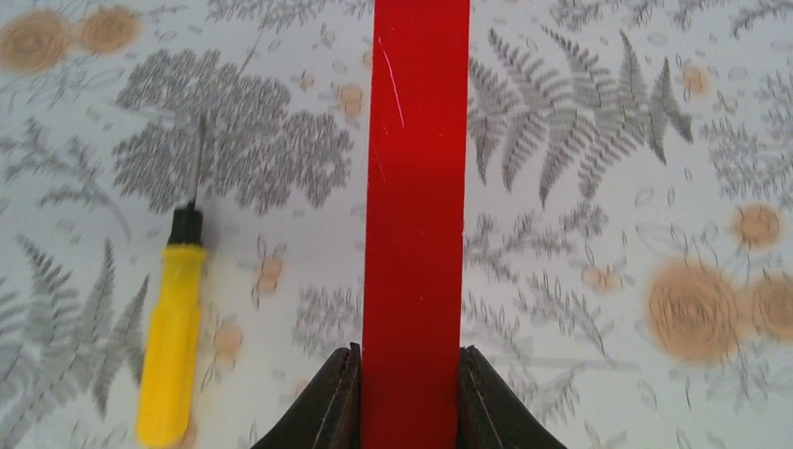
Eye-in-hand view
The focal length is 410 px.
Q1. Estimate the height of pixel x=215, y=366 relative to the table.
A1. 0.0 cm

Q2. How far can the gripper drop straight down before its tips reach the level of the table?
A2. 8.8 cm

